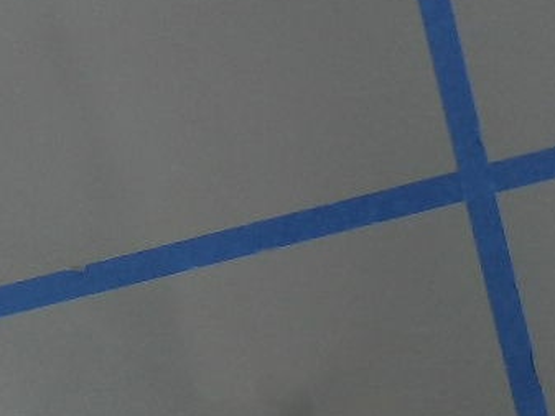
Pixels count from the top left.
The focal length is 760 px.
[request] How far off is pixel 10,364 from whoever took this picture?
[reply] roughly 25.7 cm
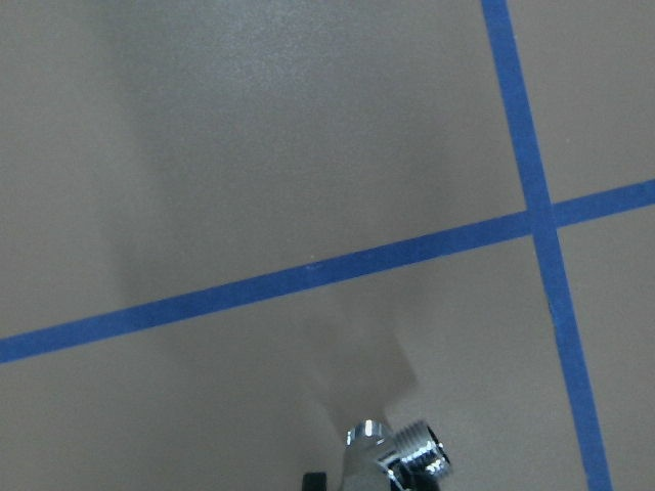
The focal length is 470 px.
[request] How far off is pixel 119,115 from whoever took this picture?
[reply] roughly 18.6 cm
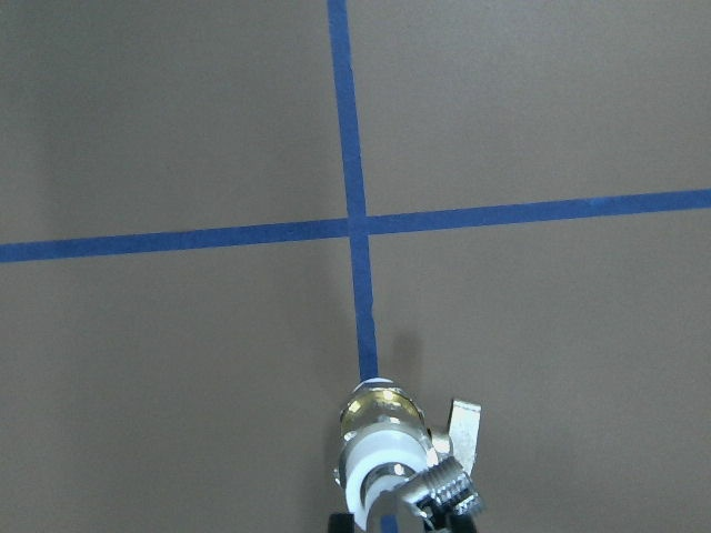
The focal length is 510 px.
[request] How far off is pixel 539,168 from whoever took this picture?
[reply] roughly 26.9 cm
